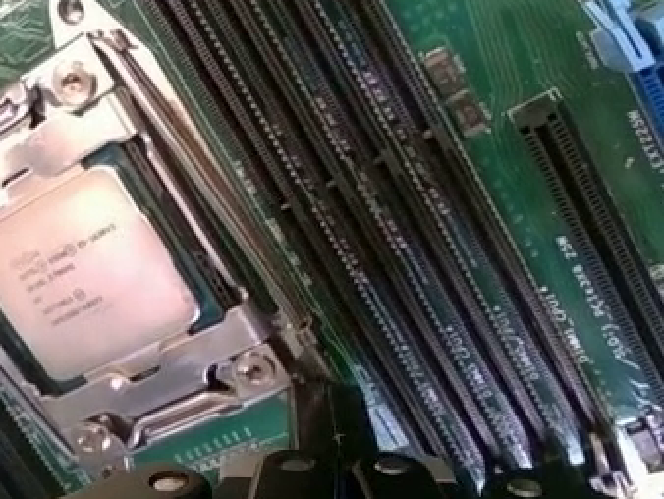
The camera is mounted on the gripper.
**Question:** Give the range difference of the point at 346,317 relative to the point at 531,478.
A) 9.5 cm B) 4.7 cm
**Answer:** B) 4.7 cm

**Question:** What depth does the camera see the green motherboard near 464,14 at?
A) 6.8 cm B) 3.3 cm C) 27.7 cm D) 13.7 cm
**Answer:** D) 13.7 cm

**Question:** Please tell me the depth of the point at 541,258 as seen from the camera.
A) 15.2 cm B) 23.6 cm C) 57.1 cm D) 36.7 cm
**Answer:** A) 15.2 cm

**Question:** Does the gap between the lens and the point at 586,276 exceed 7.6 cm?
A) Yes B) No
**Answer:** A) Yes

**Question:** What's the distance from my viewpoint to the point at 405,162?
A) 9.1 cm B) 14.5 cm
**Answer:** B) 14.5 cm

